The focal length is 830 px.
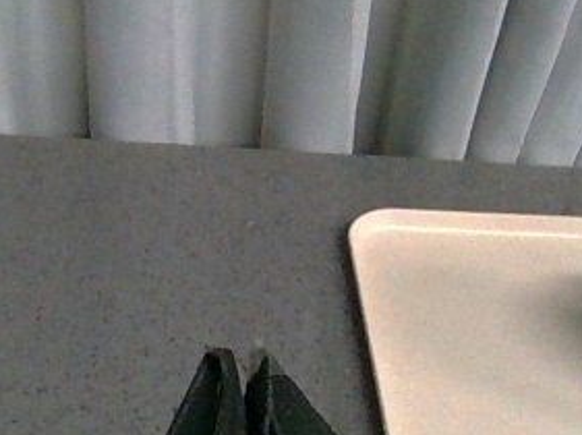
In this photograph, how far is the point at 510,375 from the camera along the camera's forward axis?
0.444 meters

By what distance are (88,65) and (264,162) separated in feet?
0.488

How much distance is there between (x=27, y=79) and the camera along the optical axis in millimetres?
607

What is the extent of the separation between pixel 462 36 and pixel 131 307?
28.9 centimetres

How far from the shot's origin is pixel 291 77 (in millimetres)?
593

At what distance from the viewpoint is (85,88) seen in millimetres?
615

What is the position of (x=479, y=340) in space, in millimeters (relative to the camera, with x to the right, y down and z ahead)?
(99, 66, 466)

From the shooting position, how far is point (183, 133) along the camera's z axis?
62.4cm

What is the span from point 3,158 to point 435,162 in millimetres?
321

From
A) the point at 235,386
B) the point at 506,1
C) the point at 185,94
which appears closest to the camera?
the point at 235,386

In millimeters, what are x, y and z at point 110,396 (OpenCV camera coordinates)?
(-88, 87, 396)

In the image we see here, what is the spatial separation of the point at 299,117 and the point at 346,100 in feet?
0.119

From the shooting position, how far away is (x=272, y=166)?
61.0 centimetres

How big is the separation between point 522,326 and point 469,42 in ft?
0.653

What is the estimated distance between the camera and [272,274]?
499 mm

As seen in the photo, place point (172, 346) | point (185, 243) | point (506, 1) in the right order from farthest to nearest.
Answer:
1. point (506, 1)
2. point (185, 243)
3. point (172, 346)

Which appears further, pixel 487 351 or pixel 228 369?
pixel 487 351

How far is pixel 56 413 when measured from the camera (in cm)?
38.3

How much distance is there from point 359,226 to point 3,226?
226 mm

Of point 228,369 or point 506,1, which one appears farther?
point 506,1

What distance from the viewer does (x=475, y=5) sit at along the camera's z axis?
55.6cm

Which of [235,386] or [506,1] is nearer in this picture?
[235,386]

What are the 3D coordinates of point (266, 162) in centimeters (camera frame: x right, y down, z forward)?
(-1.9, -4.1, 61.5)
